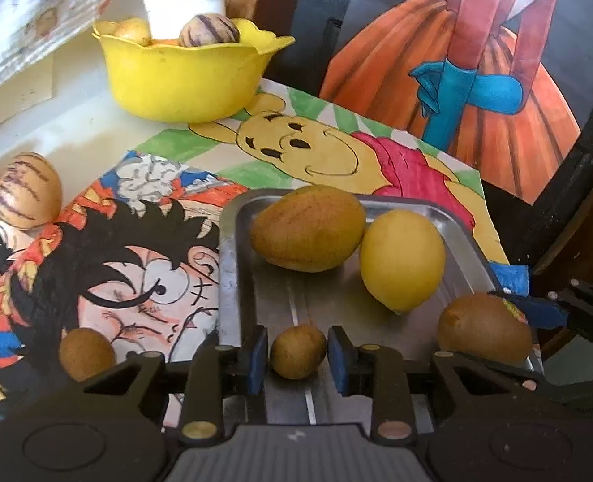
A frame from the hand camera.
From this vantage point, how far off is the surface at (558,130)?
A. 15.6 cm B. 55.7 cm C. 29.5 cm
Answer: B. 55.7 cm
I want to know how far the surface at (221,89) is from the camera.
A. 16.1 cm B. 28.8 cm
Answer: B. 28.8 cm
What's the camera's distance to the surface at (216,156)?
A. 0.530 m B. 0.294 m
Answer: B. 0.294 m
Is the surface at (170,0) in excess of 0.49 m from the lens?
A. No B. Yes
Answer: A. No
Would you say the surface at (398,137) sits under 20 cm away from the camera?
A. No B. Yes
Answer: A. No
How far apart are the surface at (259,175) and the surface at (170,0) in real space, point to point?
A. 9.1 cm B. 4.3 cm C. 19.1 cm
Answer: C. 19.1 cm
